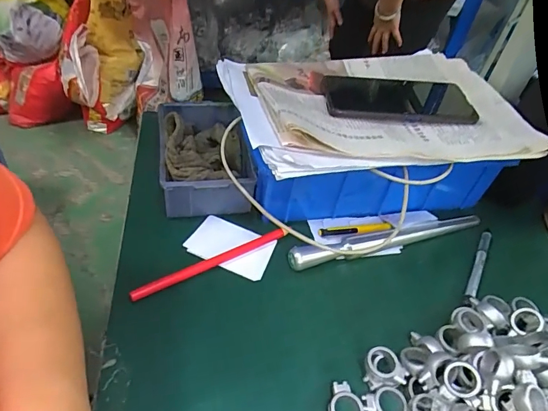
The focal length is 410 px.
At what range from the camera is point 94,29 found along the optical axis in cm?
197.3

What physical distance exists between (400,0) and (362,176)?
76.3cm

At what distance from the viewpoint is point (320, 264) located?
15.87 inches

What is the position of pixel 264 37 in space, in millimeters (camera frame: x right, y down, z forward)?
(-46, -771, 1873)

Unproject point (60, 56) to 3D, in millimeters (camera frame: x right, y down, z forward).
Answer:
(-956, -670, 1827)

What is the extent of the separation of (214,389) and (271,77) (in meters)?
0.32

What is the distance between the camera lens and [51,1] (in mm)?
2113

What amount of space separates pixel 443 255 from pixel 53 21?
7.404ft

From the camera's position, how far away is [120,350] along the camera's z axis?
0.33 metres

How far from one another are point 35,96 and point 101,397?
2.13 metres

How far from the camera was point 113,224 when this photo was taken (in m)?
1.43

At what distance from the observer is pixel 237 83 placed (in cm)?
46.8

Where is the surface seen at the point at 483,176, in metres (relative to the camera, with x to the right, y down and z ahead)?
(0.231, -0.032, 0.449)

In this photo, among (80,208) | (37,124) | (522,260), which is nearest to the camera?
(522,260)

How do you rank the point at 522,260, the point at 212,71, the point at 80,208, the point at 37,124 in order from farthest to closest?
1. the point at 212,71
2. the point at 37,124
3. the point at 80,208
4. the point at 522,260

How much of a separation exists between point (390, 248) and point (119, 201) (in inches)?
49.72

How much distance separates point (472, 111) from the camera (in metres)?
0.44

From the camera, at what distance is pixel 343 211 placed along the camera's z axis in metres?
0.45

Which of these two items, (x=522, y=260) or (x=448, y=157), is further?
(x=522, y=260)

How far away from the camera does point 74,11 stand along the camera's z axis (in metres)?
2.02

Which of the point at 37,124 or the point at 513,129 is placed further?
the point at 37,124

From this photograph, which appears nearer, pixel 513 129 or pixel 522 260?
pixel 513 129

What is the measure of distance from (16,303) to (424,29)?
1.19 m
